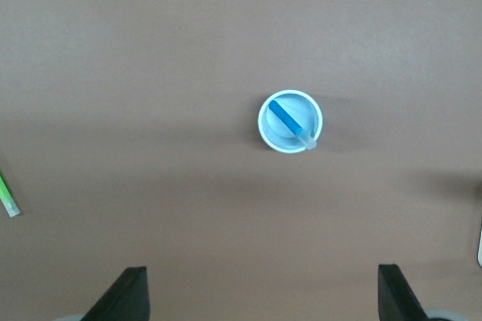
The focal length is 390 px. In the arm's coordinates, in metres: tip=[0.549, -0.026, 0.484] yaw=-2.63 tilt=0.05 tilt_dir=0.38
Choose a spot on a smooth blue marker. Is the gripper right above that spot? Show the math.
Smooth blue marker: pixel (303, 135)
Going straight down, the gripper lands at: (293, 140)
Error right in the image ~ 0.014 m
Error up in the image ~ 0.009 m
Image right, in the arm's axes = (cos(yaw), sin(yaw)) = (cos(-2.63), sin(-2.63)) = (-0.872, -0.490)
Image up, in the arm's axes = (-sin(yaw), cos(yaw)) = (0.490, -0.872)
Move = error right * image right + error up * image up = 0.014 * (-0.872, -0.490) + 0.009 * (0.490, -0.872) = (-0.008, -0.015) m
Target = tip + move = (0.549, -0.026) + (-0.008, -0.015) = (0.541, -0.041) m
Distance to move = sqrt((-0.008)**2 + (-0.015)**2) = 0.017 m
Lined up (within 0.02 m)? 0.017 < 0.02, so yes
